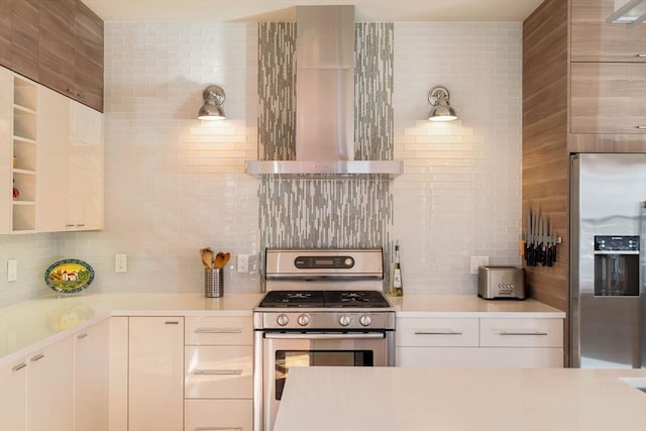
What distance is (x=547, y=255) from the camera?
280 cm

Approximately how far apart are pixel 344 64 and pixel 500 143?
1185 mm

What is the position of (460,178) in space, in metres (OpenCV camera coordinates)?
(0.93, -0.25, 3.30)

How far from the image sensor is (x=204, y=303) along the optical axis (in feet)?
9.68

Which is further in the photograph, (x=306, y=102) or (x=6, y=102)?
(x=306, y=102)

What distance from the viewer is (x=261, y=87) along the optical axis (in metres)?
3.28

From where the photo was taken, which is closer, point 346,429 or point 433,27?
point 346,429

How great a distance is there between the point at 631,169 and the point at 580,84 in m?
0.52

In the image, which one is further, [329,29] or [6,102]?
[329,29]

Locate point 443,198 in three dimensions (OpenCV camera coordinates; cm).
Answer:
(82, -12, 330)

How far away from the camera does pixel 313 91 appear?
3.02 meters

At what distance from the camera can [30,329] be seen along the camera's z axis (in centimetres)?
224

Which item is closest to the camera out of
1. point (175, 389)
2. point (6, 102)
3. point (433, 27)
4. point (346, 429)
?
point (346, 429)

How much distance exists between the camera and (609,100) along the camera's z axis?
2609 mm

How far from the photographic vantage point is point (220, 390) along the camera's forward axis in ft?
8.89

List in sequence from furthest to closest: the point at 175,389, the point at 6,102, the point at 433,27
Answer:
1. the point at 433,27
2. the point at 175,389
3. the point at 6,102

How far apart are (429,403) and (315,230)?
2.00 m

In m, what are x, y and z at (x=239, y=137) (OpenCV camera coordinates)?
(-0.56, -0.52, 3.29)

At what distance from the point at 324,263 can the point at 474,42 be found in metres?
1.80

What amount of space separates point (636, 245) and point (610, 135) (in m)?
0.60

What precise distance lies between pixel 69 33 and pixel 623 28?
308cm

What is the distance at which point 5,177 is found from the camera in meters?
2.24

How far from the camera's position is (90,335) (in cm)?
249
